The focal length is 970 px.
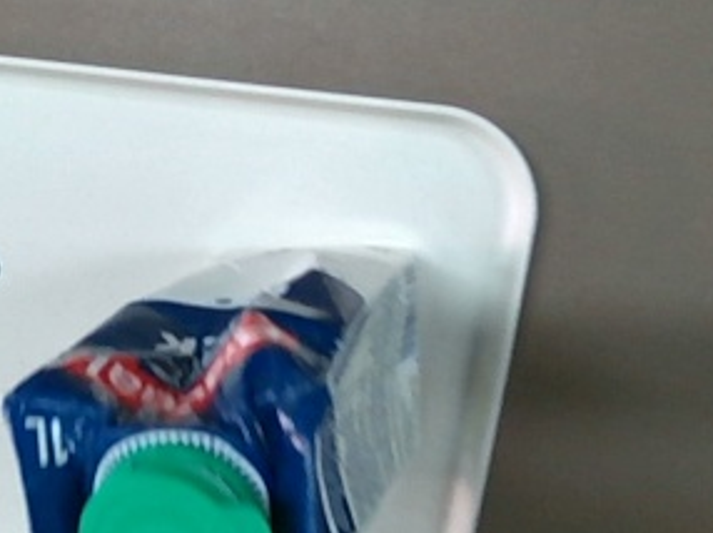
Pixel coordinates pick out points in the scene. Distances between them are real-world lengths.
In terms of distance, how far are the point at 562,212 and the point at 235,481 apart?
21.0cm

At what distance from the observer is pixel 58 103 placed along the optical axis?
0.346 meters

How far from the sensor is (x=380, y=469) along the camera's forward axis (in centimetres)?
23.8

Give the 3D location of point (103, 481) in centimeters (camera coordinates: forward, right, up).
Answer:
(15.2, -4.1, -3.5)

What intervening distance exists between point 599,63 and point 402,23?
64 millimetres

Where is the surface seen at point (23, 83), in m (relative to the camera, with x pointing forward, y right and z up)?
(0.346, -0.123, 0.068)

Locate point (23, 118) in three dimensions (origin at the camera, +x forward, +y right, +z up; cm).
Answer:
(34.8, -12.4, 5.6)

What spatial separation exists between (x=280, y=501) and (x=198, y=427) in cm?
1.8

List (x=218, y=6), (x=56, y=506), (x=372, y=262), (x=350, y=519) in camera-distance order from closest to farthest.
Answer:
(x=56, y=506) < (x=350, y=519) < (x=372, y=262) < (x=218, y=6)

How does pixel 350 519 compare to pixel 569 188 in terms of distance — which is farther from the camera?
pixel 569 188

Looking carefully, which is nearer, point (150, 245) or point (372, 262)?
point (372, 262)

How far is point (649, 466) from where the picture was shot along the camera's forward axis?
1.129 feet

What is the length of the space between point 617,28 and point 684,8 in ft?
0.066

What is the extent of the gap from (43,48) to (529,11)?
169mm

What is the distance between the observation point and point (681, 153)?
330 mm

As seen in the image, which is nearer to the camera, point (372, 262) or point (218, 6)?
point (372, 262)

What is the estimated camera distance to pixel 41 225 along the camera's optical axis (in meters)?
0.353

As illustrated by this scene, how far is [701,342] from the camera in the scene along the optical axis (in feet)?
1.106

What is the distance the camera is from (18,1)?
0.343m

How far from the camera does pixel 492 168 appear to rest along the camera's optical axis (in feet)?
1.095

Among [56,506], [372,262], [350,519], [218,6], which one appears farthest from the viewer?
[218,6]

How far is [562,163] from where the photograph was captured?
334 mm

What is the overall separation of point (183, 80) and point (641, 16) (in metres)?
0.150
